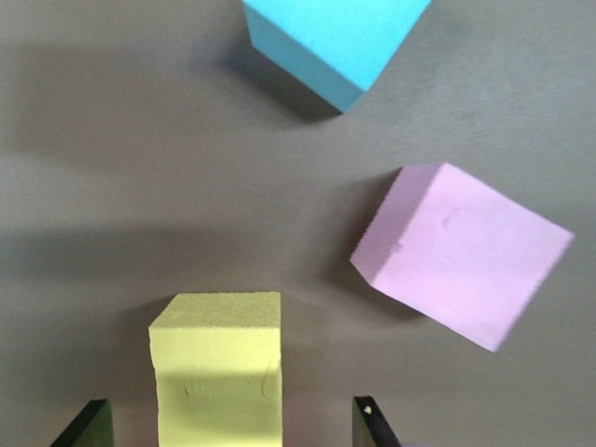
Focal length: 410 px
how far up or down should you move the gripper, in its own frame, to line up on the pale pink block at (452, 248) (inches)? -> up: 2.4 in
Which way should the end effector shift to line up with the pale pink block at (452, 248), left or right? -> right
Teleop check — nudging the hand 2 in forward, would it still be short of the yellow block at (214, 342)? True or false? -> false
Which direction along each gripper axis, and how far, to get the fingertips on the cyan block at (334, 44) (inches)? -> right: 1.6 in, up: 5.6 in, forward: 0.4 in
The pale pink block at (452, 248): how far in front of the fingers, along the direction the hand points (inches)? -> 0.5 in
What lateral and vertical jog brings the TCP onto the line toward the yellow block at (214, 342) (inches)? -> left: 0.4 in, up: 0.8 in
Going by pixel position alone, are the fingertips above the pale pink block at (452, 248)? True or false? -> false
